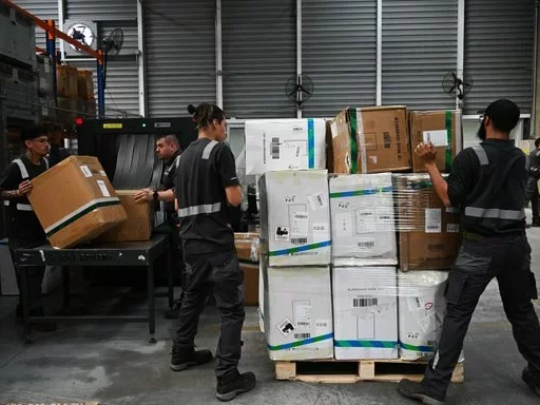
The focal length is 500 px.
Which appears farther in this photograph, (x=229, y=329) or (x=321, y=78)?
(x=321, y=78)

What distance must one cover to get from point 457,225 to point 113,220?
2478 millimetres

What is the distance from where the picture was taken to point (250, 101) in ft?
40.8

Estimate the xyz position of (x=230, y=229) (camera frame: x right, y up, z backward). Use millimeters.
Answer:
(-252, -171, -3144)

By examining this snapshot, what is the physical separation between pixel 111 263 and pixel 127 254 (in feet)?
0.45

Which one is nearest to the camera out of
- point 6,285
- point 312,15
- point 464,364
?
point 464,364

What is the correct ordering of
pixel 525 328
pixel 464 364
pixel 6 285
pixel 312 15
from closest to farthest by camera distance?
pixel 525 328 < pixel 464 364 < pixel 6 285 < pixel 312 15

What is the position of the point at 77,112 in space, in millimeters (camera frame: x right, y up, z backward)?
(-2666, 1249, -6804)

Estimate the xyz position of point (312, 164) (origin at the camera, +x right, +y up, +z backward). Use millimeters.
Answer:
(285, 258, -3321)

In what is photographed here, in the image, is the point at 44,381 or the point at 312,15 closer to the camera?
the point at 44,381

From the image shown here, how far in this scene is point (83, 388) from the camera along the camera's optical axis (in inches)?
127

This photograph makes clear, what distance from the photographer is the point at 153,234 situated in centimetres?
450

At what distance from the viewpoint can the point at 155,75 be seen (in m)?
12.4

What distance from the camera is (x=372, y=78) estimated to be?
40.5 feet

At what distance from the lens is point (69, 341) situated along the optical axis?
409 centimetres

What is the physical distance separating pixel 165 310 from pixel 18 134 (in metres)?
4.47

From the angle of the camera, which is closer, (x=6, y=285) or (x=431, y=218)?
(x=431, y=218)

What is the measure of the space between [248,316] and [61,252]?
1836mm

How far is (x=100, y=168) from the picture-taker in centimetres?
419

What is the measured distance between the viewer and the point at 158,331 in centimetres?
430

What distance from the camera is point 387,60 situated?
12.3 m

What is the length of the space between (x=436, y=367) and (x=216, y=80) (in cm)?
1045

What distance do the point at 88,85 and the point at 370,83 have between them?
277 inches
